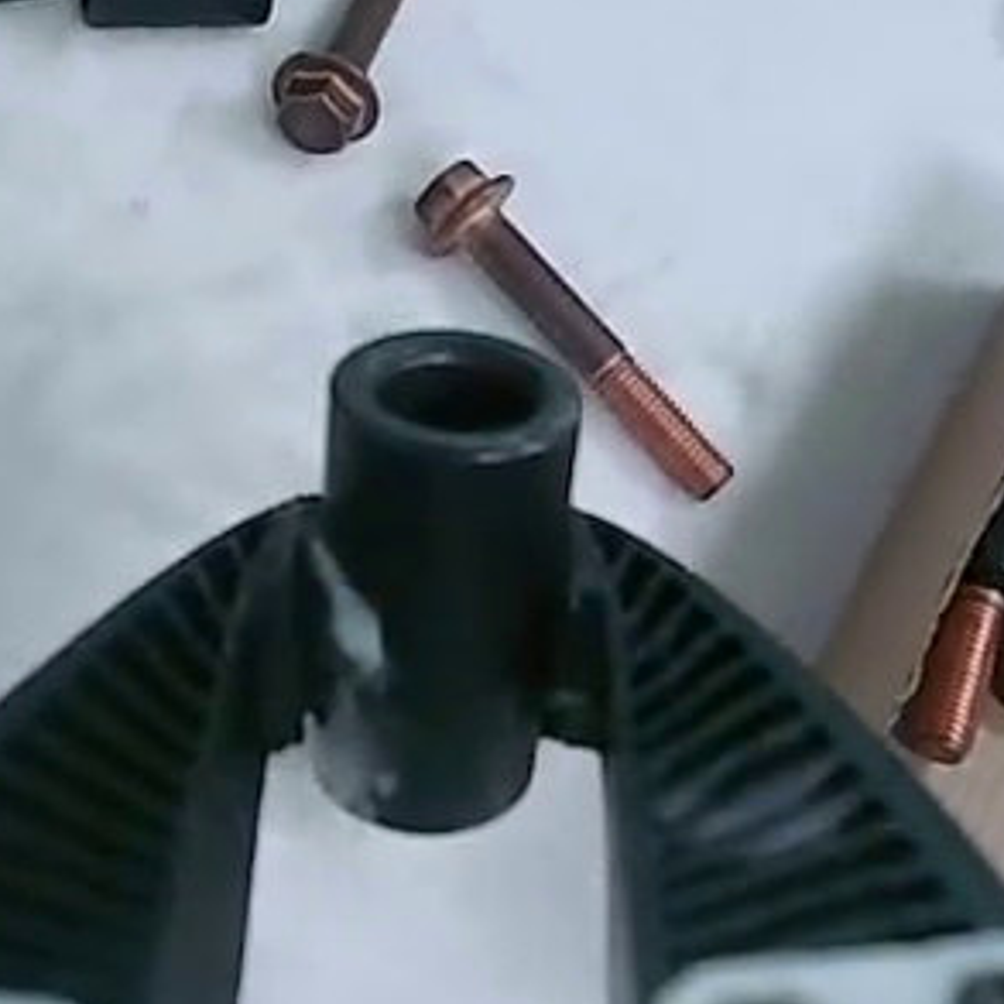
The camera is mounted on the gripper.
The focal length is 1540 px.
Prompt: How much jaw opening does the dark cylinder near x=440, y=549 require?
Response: about 0.021 m

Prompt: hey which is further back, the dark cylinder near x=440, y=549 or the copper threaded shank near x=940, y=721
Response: the copper threaded shank

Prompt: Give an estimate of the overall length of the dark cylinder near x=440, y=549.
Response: about 0.041 m

